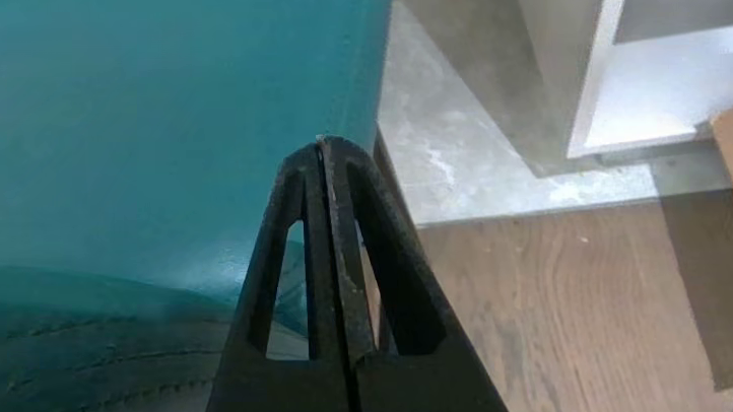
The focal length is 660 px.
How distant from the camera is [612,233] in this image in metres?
0.87

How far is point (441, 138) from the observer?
0.98 m

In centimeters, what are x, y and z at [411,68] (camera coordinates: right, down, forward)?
(6.6, -21.8, 104.8)

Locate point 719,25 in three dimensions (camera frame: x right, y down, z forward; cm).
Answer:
(43.4, -22.6, 87.3)

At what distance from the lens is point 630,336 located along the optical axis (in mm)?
806

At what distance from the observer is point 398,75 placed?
1.04m

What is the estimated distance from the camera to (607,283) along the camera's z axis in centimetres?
84.0

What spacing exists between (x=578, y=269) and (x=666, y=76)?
257 millimetres

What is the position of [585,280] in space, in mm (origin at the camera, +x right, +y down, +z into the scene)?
(261, 90, 845)

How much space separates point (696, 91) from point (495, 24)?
34.0 cm

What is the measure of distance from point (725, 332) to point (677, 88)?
11.21 inches

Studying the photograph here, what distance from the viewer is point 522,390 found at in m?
0.79

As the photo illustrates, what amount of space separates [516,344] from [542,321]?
0.04 meters

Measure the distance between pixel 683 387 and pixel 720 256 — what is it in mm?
170

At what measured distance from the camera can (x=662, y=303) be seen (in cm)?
82.1

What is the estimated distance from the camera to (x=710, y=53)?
0.85 m

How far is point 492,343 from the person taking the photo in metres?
0.82
